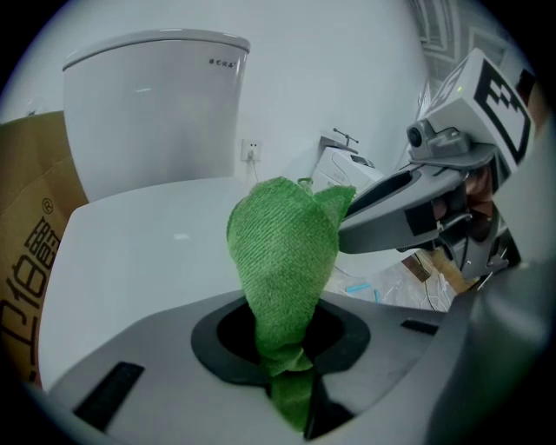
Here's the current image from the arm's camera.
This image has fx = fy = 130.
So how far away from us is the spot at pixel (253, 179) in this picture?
58.2 cm.
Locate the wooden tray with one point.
Not in this picture.
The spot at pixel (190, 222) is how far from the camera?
16.3 cm.
